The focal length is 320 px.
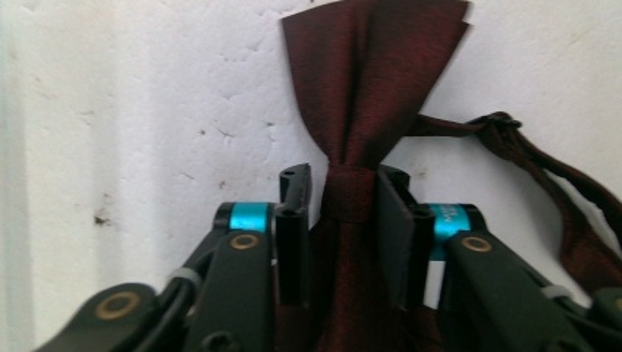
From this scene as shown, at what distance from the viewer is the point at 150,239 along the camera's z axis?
119 mm

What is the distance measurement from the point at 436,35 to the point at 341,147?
1.56 inches

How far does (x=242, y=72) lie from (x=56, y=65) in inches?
2.92

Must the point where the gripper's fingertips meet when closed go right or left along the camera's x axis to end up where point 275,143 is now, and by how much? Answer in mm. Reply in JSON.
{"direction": "left", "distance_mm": 23}

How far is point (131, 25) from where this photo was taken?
0.390 ft

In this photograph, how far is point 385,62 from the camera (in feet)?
0.288

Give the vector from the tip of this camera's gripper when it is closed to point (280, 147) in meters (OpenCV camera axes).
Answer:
(-0.020, -0.018, 0.000)

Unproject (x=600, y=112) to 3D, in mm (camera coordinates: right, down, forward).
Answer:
(94, -21, 103)

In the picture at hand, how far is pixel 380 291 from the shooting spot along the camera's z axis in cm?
8.9

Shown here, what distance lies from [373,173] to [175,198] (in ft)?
0.242

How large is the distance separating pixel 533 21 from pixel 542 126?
0.035 metres

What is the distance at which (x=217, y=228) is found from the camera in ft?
0.250

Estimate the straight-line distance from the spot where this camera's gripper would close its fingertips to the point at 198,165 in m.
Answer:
0.052

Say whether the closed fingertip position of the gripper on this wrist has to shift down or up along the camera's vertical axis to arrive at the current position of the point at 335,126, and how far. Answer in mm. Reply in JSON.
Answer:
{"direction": "up", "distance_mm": 21}

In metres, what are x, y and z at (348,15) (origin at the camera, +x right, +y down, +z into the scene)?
(0.010, -0.045, 0.089)

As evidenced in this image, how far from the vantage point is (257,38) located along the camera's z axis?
114 mm

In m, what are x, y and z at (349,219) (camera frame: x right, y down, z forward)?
(0.011, 0.012, 0.089)

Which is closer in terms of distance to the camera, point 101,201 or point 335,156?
point 335,156

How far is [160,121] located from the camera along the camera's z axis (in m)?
0.118

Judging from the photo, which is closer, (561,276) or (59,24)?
(561,276)

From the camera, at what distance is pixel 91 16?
0.120 meters

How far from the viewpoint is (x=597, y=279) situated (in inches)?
3.54

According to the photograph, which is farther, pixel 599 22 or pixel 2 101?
pixel 2 101

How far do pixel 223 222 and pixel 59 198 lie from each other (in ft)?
0.294
